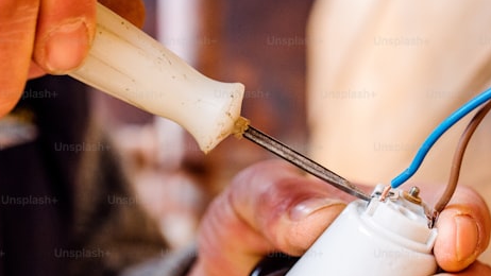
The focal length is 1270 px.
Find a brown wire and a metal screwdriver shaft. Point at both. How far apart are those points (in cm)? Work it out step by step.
Brown wire: pixel (479, 119), depth ≈ 40.8 cm
Metal screwdriver shaft: pixel (301, 161), depth ≈ 42.3 cm
Gap in the image plane ≈ 5.8 cm
Depth gap = 42.3 − 40.8 = 1.5 cm
Straight-line distance = √(gap in the image plane² + depth gap²) = √(5.8² + 1.5²) = 6.0 cm
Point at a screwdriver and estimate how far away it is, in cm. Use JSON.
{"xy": [180, 93], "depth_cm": 41.4}
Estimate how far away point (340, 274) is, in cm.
40.4
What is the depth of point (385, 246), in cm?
40.0
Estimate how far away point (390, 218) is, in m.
0.401
